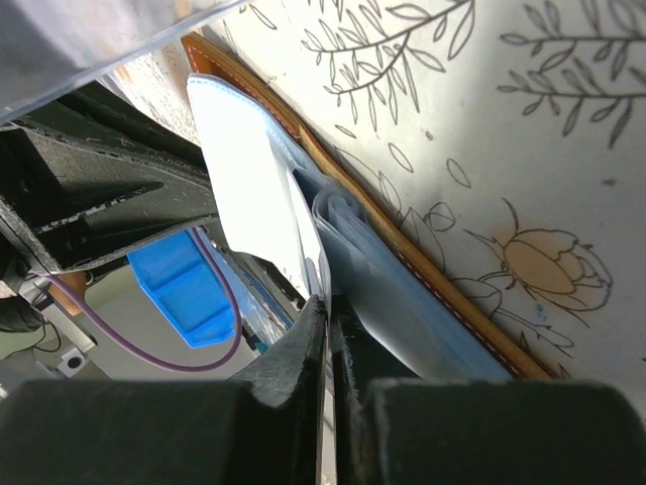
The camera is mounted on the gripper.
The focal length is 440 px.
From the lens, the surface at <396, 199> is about 10 cm away.
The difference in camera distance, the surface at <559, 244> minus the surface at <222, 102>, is -8 cm.
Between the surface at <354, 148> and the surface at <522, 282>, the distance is 5 cm.
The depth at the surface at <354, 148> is 10 cm.
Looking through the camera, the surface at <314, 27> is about 9 cm away.
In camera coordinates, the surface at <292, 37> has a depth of 10 cm.
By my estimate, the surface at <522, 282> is 8 cm from the camera.
